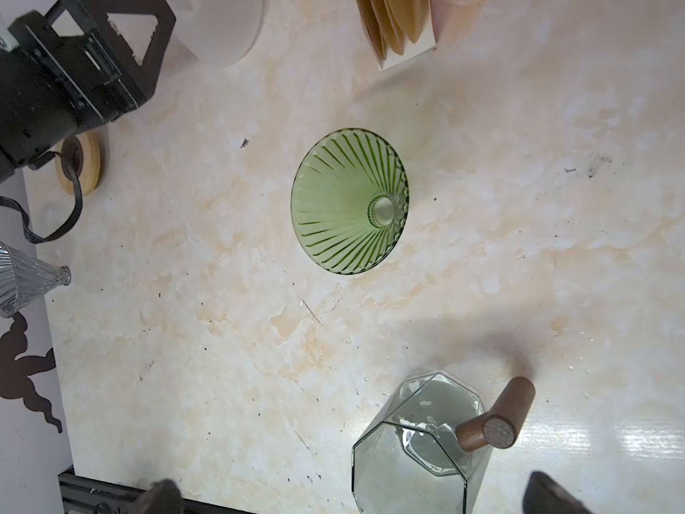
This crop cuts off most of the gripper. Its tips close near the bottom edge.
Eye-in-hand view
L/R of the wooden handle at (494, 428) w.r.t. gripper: right
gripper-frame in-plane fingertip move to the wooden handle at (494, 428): right: 8.6 centimeters / down: 6.9 centimeters
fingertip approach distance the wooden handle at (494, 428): 8.6 centimeters
